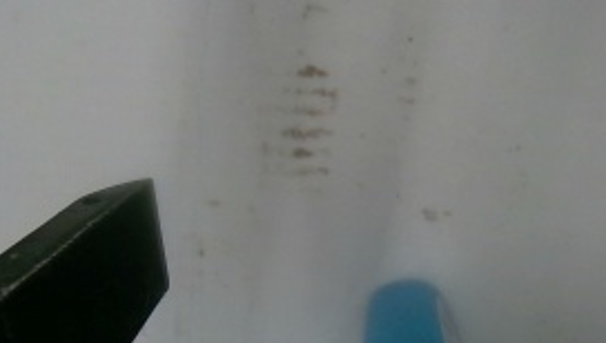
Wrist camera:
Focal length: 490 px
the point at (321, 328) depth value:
0.289 m.
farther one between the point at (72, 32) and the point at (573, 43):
The point at (72, 32).
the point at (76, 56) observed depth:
0.294 m.
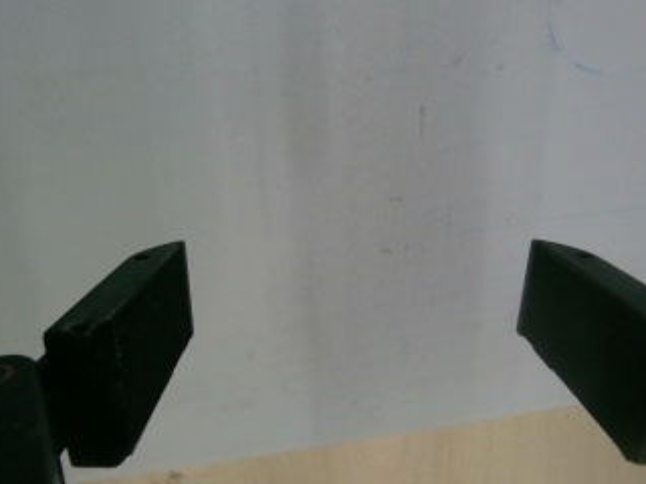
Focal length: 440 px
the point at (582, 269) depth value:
0.084 m.
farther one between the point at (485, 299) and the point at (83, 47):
The point at (485, 299).
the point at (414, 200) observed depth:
0.224 m.
